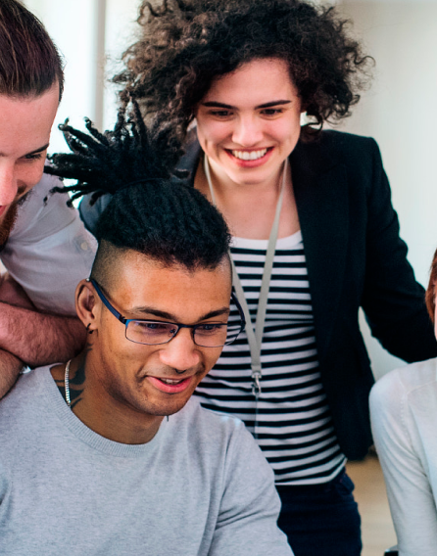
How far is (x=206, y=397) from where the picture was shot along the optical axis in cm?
195

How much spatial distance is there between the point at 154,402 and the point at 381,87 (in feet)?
19.5

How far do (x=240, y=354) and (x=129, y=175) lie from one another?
0.51m

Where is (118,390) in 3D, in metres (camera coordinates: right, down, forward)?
(-0.15, 0.16, 1.43)

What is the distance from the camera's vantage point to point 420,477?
171 centimetres

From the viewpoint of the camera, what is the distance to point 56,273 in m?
1.63

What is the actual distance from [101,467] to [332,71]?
3.38 ft

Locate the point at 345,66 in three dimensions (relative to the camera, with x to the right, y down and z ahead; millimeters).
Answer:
(271, -451, 2142)

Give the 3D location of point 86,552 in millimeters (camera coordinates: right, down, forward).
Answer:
(-187, 390, 1373)

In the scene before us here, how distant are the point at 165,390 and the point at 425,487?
57 cm

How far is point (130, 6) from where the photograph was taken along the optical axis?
3.93m

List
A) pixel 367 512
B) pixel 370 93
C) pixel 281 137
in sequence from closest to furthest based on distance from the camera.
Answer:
pixel 281 137 → pixel 367 512 → pixel 370 93

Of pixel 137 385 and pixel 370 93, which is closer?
pixel 137 385

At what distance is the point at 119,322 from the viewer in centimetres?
143

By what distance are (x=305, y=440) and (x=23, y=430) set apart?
732mm

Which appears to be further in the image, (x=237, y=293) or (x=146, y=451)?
(x=237, y=293)

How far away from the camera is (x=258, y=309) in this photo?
1.92 meters

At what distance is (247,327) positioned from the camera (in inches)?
74.2

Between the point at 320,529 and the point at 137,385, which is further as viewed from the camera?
the point at 320,529

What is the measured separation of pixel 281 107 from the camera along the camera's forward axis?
188 centimetres

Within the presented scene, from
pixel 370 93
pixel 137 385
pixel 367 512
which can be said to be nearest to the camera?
pixel 137 385

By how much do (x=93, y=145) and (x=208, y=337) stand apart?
378mm

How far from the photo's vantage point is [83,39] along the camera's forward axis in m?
3.59
